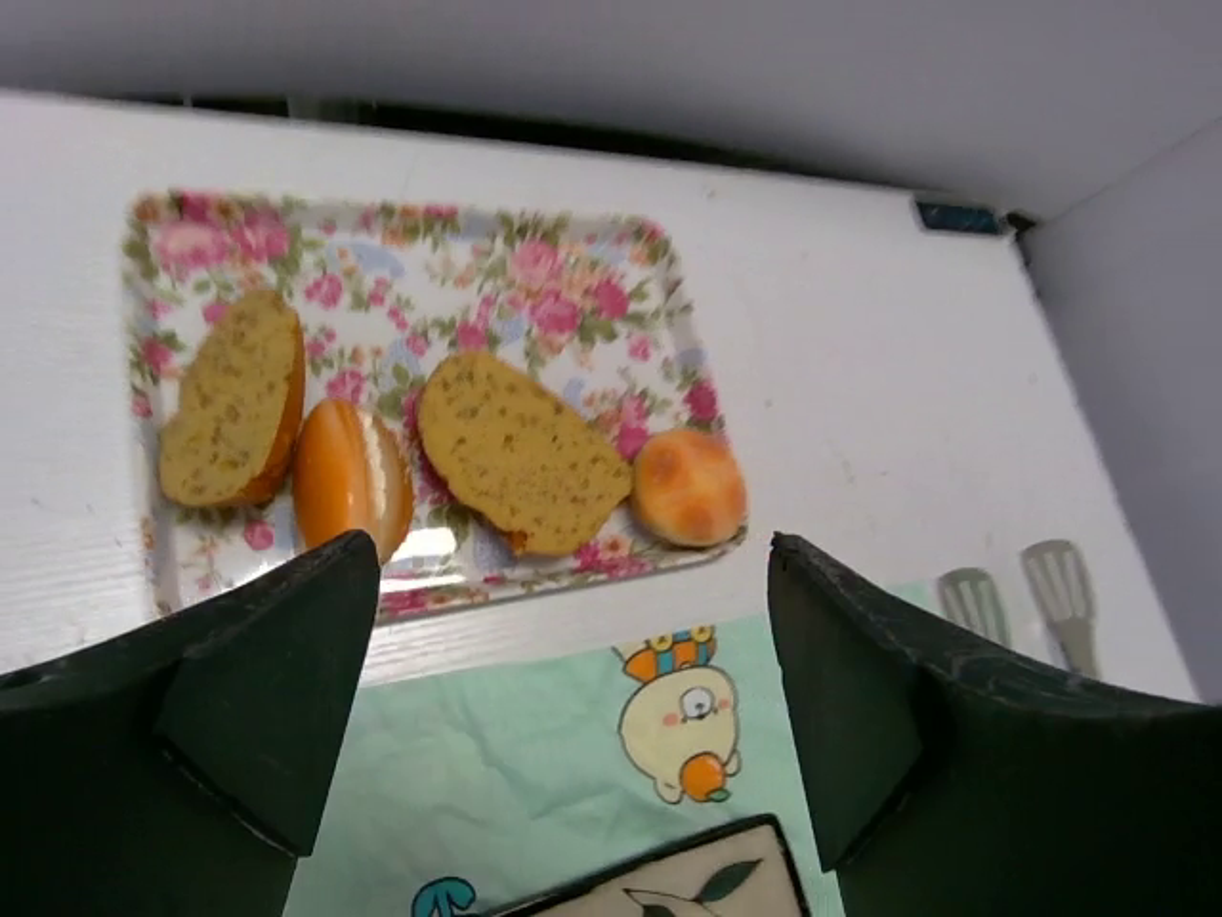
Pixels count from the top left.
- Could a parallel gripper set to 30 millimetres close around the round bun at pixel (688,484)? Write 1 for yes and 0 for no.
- 0
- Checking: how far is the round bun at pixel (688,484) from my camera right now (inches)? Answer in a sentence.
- The camera sees the round bun at pixel (688,484) at a depth of 15.2 inches.
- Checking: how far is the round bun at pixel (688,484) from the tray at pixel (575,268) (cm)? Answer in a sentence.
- Measured in 3D, the distance from the round bun at pixel (688,484) to the tray at pixel (575,268) is 15.2 centimetres.
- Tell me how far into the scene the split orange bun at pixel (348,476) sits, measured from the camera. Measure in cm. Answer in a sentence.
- The camera sees the split orange bun at pixel (348,476) at a depth of 30.6 centimetres.
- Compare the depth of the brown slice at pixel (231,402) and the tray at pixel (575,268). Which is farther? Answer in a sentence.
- Of the two, the brown slice at pixel (231,402) and the tray at pixel (575,268), the farther is the tray.
